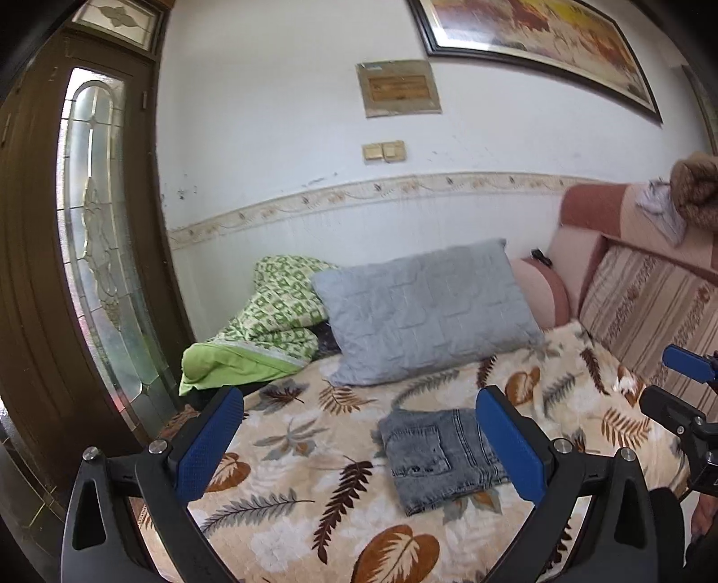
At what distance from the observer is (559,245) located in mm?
957

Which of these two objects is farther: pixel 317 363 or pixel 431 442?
pixel 317 363

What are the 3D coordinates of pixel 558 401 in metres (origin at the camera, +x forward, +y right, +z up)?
(0.506, 0.484, -0.225)

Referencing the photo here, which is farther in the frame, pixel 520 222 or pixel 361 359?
pixel 520 222

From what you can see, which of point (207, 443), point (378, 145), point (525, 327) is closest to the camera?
point (207, 443)

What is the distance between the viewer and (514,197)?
3.243 feet

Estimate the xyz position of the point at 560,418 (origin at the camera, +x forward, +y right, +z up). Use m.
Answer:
(0.454, 0.452, -0.245)

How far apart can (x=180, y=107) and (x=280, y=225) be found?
88.9 centimetres

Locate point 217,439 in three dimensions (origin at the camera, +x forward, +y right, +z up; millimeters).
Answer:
(83, -51, -48)

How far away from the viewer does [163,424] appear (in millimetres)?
878

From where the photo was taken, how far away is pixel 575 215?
864mm

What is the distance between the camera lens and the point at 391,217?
105.8 centimetres

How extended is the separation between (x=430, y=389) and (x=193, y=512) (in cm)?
62.5

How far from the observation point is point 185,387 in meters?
0.696

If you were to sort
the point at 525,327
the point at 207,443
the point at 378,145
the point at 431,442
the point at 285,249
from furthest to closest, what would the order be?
the point at 285,249
the point at 378,145
the point at 525,327
the point at 431,442
the point at 207,443

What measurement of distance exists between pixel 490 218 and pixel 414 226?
1.110 ft

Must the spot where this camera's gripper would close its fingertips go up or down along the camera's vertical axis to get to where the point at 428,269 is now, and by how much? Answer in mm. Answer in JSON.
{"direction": "up", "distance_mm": 151}

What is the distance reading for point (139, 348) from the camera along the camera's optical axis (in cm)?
83.9

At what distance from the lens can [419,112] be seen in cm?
90.5

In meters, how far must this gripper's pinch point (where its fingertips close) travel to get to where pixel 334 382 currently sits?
0.638

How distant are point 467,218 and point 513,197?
248 millimetres

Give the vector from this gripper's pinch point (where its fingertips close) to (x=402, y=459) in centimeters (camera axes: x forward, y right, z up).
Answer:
(28.3, 7.7, -22.3)

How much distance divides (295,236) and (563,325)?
1126 millimetres

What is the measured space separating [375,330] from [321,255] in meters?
0.503

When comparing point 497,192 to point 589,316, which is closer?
point 589,316

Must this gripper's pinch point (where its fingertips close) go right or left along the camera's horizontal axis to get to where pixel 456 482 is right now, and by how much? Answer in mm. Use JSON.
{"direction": "right", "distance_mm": 148}

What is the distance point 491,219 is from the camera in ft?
3.376
